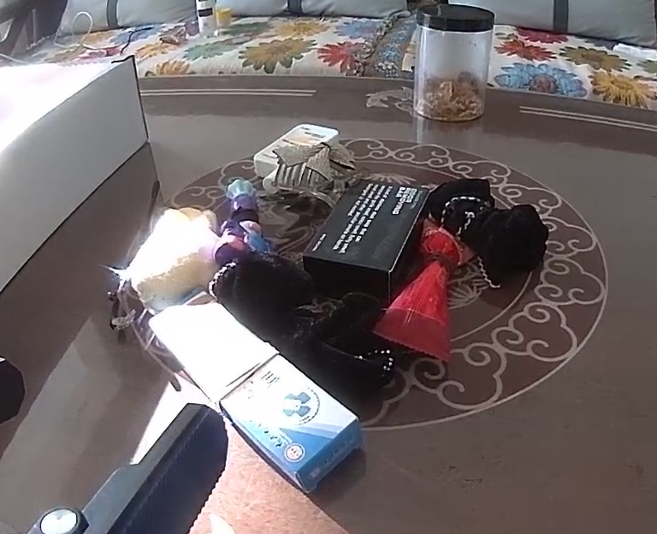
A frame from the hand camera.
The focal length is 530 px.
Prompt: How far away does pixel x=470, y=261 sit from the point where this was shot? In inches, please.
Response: 14.1 inches

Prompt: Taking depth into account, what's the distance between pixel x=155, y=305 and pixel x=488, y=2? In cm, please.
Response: 117.1 centimeters

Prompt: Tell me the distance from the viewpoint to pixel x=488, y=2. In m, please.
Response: 1.143 meters

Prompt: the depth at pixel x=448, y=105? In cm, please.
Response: 54.3 centimeters

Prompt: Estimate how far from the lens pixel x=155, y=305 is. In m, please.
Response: 0.324 meters

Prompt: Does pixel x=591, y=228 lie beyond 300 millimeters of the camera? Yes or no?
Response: yes

